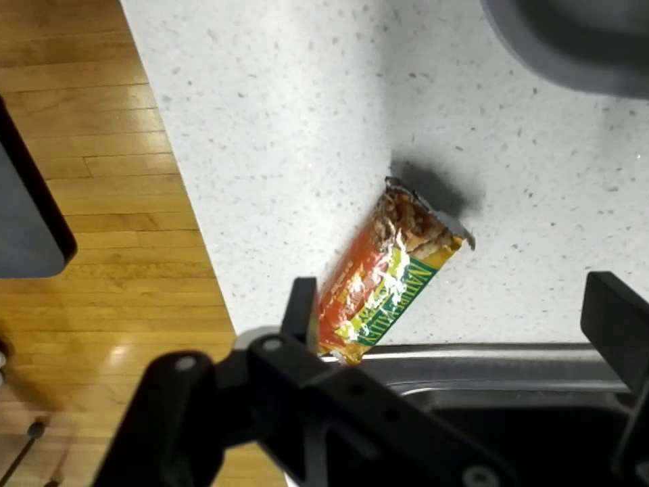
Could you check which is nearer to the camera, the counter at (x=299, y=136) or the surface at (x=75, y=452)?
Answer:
the counter at (x=299, y=136)
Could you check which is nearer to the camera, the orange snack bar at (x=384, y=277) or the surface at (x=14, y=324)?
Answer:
the orange snack bar at (x=384, y=277)
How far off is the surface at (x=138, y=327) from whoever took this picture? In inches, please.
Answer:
67.9in
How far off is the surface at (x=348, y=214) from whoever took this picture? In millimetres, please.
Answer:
253mm
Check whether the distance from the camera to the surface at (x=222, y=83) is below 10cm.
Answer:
no
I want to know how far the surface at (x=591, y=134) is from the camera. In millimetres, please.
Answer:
209mm
